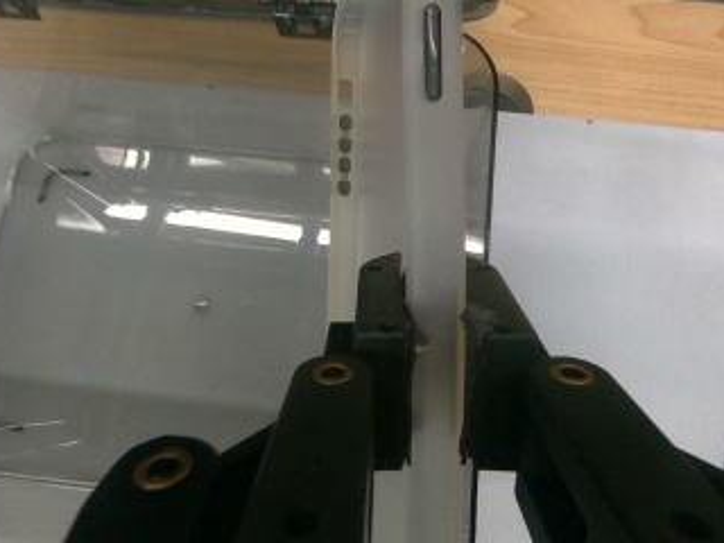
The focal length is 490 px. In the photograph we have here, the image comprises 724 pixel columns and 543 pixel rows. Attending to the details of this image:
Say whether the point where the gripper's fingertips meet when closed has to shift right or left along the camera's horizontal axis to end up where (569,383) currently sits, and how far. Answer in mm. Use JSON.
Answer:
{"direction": "right", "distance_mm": 17}

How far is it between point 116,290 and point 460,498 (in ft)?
0.69

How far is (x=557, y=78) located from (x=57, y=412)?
0.31 meters

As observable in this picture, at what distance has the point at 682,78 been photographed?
0.28m

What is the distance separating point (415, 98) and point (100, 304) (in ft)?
0.69

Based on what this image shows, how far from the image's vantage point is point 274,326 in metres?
0.23

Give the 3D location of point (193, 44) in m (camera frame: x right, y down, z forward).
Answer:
(-0.092, -0.125, 0.271)

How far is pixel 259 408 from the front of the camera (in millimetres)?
224

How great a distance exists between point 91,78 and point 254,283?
5.86 inches

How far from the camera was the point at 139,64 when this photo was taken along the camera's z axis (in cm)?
26.9

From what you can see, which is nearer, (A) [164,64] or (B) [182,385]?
(B) [182,385]

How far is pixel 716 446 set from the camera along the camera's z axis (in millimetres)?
211

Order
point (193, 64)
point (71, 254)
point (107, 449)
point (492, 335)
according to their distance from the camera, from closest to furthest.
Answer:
point (492, 335), point (107, 449), point (71, 254), point (193, 64)

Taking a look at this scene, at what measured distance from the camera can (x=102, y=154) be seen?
0.26m

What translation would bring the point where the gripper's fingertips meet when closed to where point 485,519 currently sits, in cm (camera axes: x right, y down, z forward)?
(4.1, 10.0, 9.8)

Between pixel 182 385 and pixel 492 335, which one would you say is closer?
pixel 492 335

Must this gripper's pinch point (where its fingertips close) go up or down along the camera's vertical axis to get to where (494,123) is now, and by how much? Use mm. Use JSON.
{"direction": "up", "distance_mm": 50}

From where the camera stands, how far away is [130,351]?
0.23m

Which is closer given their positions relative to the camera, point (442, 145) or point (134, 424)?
point (442, 145)

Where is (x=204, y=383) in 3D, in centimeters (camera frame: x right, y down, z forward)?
(-7.2, 5.2, 22.8)

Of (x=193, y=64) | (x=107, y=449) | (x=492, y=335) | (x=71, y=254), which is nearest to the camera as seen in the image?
(x=492, y=335)

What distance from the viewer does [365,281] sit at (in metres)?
0.10

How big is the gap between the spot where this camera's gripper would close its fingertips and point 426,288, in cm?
2.9

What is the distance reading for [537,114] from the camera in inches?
10.81

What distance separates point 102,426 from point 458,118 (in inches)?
8.62

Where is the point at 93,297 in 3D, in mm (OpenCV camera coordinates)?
(-129, 13, 240)

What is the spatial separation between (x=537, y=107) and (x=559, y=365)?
0.788 feet
